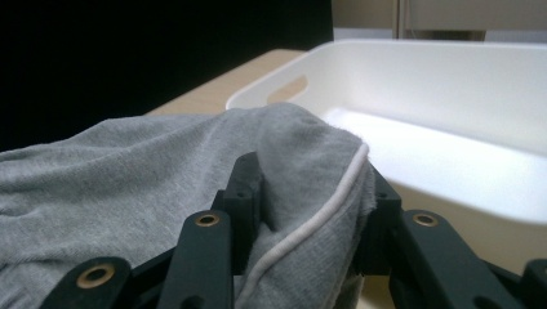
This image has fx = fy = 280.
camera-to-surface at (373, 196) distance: 7.9 cm
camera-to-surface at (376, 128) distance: 34.2 cm
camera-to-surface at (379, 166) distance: 29.2 cm
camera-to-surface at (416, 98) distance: 32.3 cm
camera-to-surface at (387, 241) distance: 7.6 cm
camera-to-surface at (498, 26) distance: 130.9 cm
